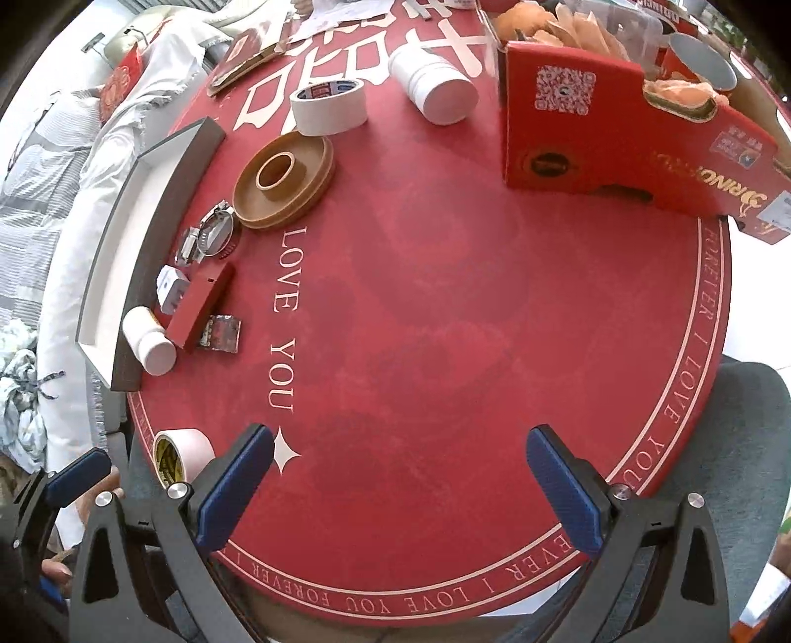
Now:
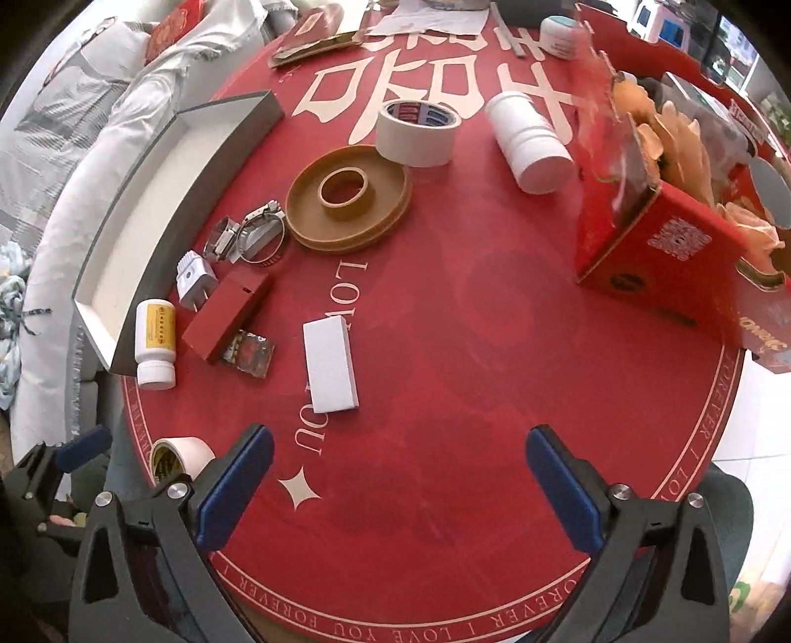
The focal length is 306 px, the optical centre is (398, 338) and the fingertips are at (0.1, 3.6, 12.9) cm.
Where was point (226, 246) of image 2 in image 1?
[191, 250]
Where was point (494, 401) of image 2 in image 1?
[445, 319]
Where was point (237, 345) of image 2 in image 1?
[210, 329]
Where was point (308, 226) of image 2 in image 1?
[254, 212]
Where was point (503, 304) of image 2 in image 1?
[435, 225]
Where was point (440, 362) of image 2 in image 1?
[384, 293]
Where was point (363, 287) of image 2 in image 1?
[305, 247]
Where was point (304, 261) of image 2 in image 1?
[255, 242]
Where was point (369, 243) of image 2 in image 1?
[304, 208]
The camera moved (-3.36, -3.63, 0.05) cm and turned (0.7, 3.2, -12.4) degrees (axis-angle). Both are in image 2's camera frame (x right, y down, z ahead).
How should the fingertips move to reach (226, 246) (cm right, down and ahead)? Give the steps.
In image 1: (191, 250)
Lens distortion: too large to triangulate
Depth: about 17.9 cm
Right of the camera: about -11.8 cm
Down from the camera: about -6.3 cm
Offset = (right, down, depth) - fingertips = (-11.8, -6.3, 17.9) - (0.1, 3.6, 12.9) = (-11.9, -9.9, 5.0) cm
Between the fingers? no
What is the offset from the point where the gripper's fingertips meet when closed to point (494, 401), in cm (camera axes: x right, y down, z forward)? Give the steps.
In image 1: (445, 319)
Lens distortion: small
With the camera's turn undone = (445, 319) rotated by (-0.7, -3.2, 12.4) degrees = (430, 331)
Disparity in y = 331 - 401 = -70 px
Pixels from centre = 331 - 338 = -7 px
Depth = (focal length * move down - pixels from centre * move ahead) / disparity = (306 * (-3.63) - (-7) * 0.05) / (-70) = (-1110.78 - (-0.35)) / (-70) = -1110.43 / (-70) = 15.9 cm
Right of the camera: about 5.2 cm
Down from the camera: about 3.4 cm
Offset = (right, down, depth) - fingertips = (5.2, 3.4, 15.9) - (0.1, 3.6, 12.9) = (5.1, -0.2, 3.0) cm
Between the fingers? no
